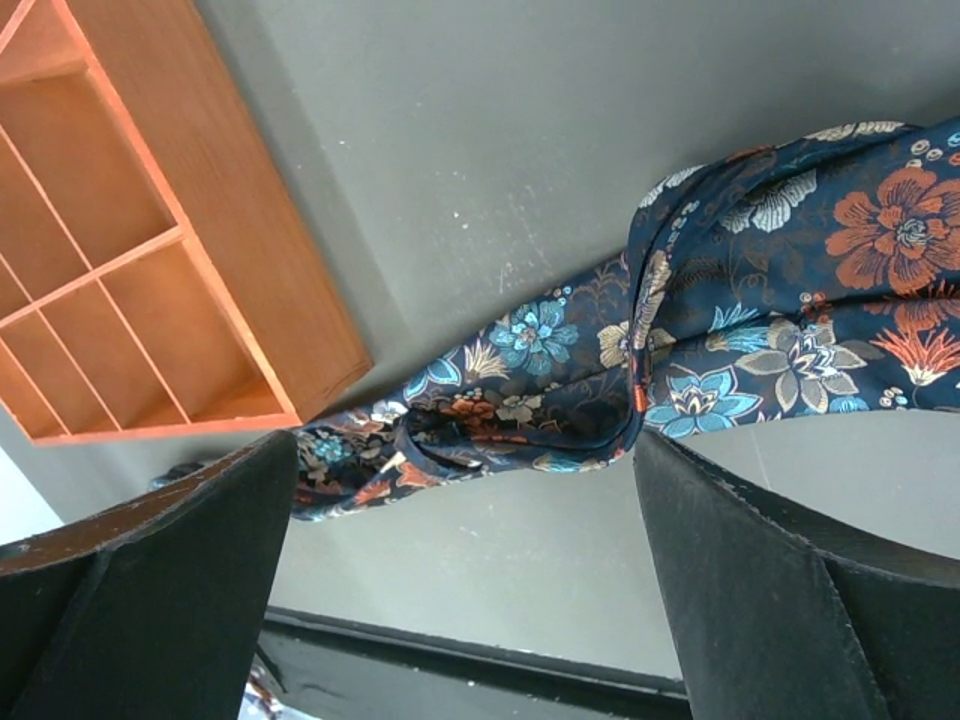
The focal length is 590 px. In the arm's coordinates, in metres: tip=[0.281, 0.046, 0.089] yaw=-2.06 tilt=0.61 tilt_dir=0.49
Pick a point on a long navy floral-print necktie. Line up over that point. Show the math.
Long navy floral-print necktie: at (782, 285)
Going straight down, the gripper lands at: (572, 331)
Gap right in the picture: about 0.059 m
Gap up in the picture: about 0.031 m
Picture right, in the arm's axes = (cos(yaw), sin(yaw)) = (cos(-2.06), sin(-2.06)) = (-0.470, -0.883)
Picture up, in the arm's axes = (-sin(yaw), cos(yaw)) = (0.883, -0.470)
Move = gap right * picture right + gap up * picture up = 0.059 * (-0.470, -0.883) + 0.031 * (0.883, -0.470) = (0.000, -0.067) m
Goal = tip + move = (0.281, 0.046) + (0.000, -0.067) = (0.281, -0.021) m
Length of the move = sqrt(0.000^2 + (-0.067)^2) = 0.067 m
Lined up before moving (within 0.02 m)? 0.067 >= 0.02, so no
